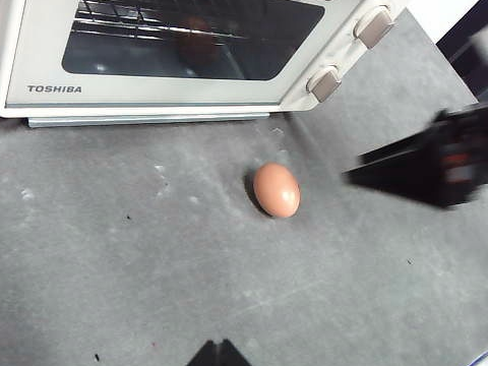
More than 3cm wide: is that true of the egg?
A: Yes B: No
A
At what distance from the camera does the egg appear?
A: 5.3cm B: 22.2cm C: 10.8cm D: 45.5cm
D
